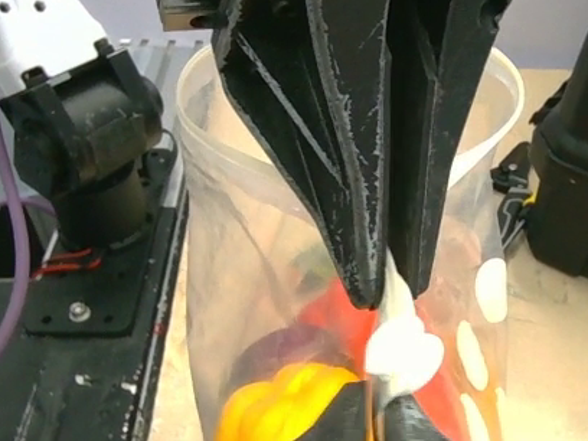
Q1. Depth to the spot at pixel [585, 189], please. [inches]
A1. Maybe 15.6 inches.

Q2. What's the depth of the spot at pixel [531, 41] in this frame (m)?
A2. 0.692 metres from the camera.

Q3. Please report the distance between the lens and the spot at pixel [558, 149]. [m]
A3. I'd say 0.399 metres.

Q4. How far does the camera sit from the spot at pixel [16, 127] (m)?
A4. About 0.412 metres.

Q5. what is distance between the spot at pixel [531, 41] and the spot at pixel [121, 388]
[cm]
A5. That's roughly 56.6 centimetres.

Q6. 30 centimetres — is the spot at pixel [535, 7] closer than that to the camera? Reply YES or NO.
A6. NO

